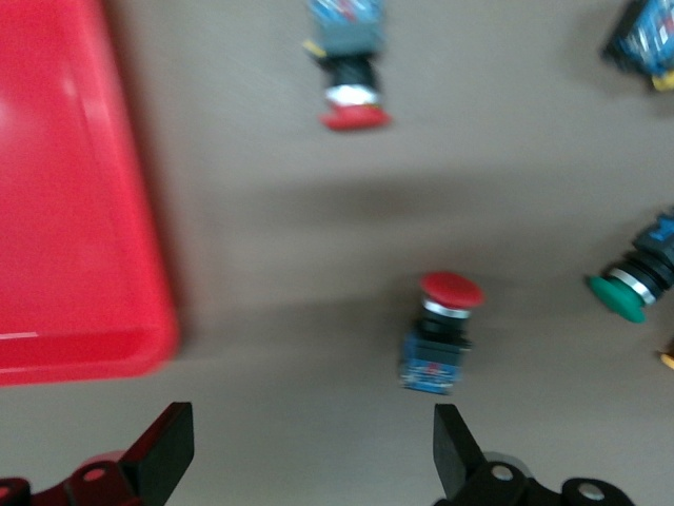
Point [643, 460] is at a depth of 32 cm.
The estimated depth of point [19, 260] from the camera is 28 cm.
Point [97, 85] sits 23 cm from the camera.
